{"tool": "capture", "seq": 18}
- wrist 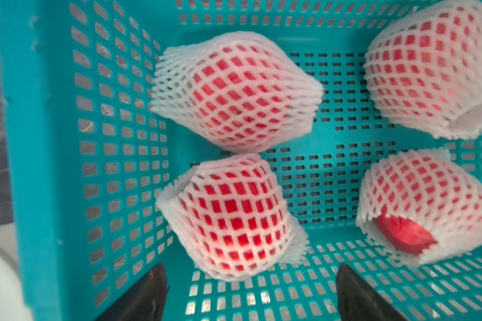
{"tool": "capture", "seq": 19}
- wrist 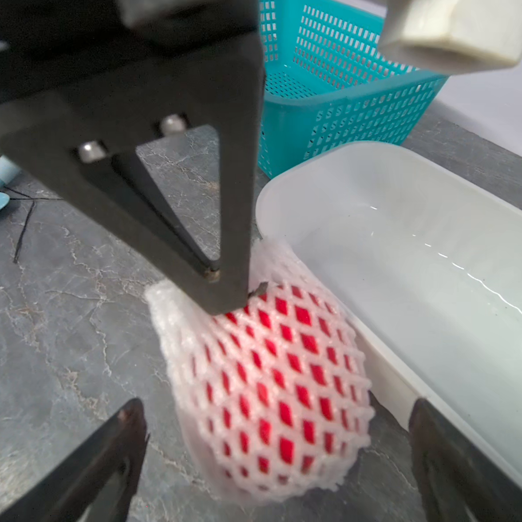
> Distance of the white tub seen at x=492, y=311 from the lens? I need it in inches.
9
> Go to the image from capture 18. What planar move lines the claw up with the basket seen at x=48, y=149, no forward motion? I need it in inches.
left: 3, up: 2
